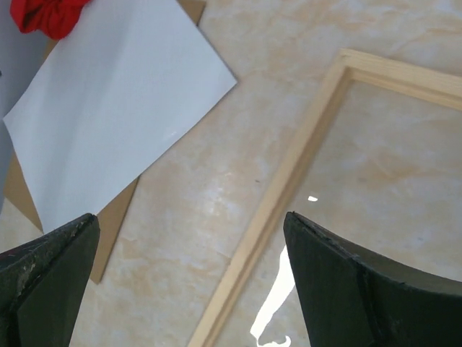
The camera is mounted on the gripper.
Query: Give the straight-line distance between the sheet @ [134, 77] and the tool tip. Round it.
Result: That's about 34 centimetres.
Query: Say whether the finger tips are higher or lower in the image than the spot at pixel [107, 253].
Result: The finger tips are higher in the image.
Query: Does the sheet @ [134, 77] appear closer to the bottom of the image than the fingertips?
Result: No.
